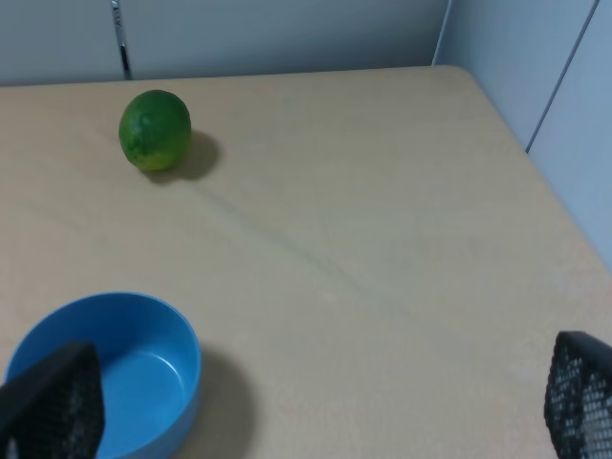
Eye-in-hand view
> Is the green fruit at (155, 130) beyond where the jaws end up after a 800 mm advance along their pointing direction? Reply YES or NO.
NO
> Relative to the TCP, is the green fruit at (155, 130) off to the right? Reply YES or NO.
NO
